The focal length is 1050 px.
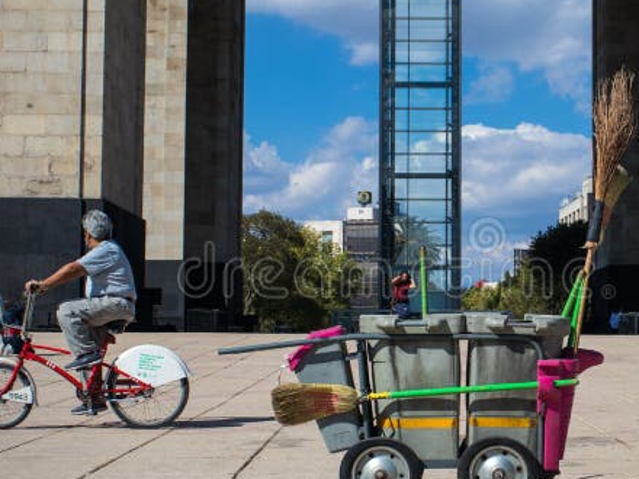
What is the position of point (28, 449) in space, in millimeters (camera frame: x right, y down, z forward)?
(-1948, 1411, 7221)

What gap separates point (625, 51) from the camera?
36.3 m

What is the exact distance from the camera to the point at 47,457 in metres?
6.84

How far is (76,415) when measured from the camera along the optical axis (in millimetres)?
9096

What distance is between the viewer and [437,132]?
130 feet

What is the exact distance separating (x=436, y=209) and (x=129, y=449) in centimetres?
3318

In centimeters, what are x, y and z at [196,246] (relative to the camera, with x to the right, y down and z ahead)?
(-443, 24, 3874)

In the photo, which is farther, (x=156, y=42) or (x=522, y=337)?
(x=156, y=42)

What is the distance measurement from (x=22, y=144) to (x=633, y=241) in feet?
72.7

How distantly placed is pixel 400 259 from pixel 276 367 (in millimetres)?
25541

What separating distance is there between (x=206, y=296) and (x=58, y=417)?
1145 inches

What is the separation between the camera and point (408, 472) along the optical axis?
516cm

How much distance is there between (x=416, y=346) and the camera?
5.34 meters

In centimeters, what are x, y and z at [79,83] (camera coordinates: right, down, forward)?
(-487, -317, 2192)

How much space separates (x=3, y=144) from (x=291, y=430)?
50.2 ft

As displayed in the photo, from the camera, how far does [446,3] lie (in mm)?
39752

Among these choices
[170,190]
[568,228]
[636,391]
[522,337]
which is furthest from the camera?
[568,228]

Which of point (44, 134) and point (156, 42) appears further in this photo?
point (156, 42)

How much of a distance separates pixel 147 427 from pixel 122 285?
3.86 feet

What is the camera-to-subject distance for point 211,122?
3947 cm

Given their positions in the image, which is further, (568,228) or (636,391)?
(568,228)

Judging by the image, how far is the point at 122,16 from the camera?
2381cm

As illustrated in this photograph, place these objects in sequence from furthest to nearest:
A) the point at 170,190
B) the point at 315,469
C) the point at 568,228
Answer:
the point at 568,228, the point at 170,190, the point at 315,469
